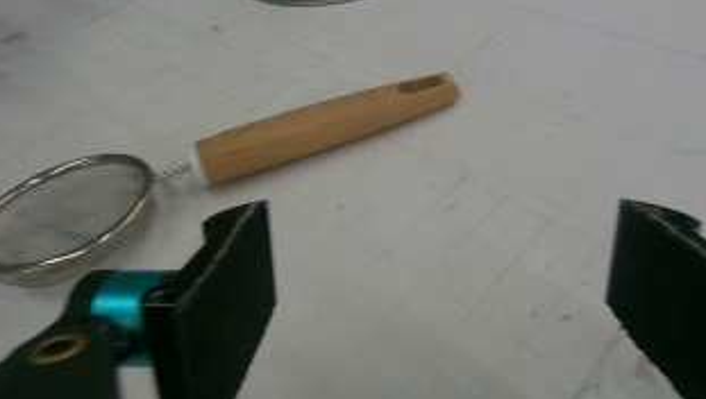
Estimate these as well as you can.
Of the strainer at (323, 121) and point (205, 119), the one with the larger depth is point (205, 119).
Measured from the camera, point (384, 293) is 0.166m away.
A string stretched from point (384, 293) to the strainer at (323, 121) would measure 0.084m.
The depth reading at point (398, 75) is 0.257m.
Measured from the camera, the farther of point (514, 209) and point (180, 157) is point (180, 157).
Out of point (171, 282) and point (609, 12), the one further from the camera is point (609, 12).
